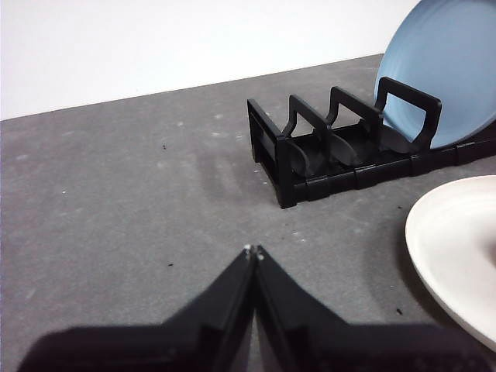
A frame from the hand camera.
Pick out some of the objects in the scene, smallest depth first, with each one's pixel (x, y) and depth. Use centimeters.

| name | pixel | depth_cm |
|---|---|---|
| white plate | [450, 232] | 29.6 |
| black dish rack | [310, 160] | 40.5 |
| light blue plate | [445, 49] | 41.0 |

